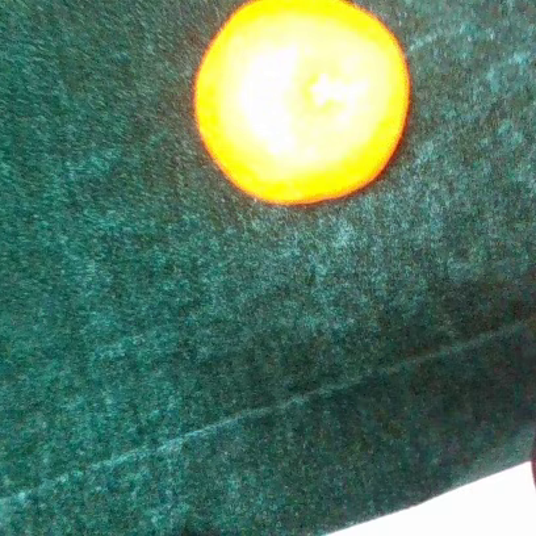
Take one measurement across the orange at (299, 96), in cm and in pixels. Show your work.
Actual size ≈ 7.3 cm
Opposite edges: (195, 96), (409, 96)
Size in the image = 409 − 195 = 214 px
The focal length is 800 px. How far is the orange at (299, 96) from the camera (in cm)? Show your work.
Distance from the camera = focal length × actual size / size in the image = 800 × 7.3 / 214 = 27.3 cm
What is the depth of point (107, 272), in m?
0.314
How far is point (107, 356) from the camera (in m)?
0.317
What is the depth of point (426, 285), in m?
0.330
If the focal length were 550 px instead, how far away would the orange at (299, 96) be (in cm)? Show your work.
Distance from the camera = focal length × actual size / size in the image = 550 × 7.3 / 214 = 18.8 cm
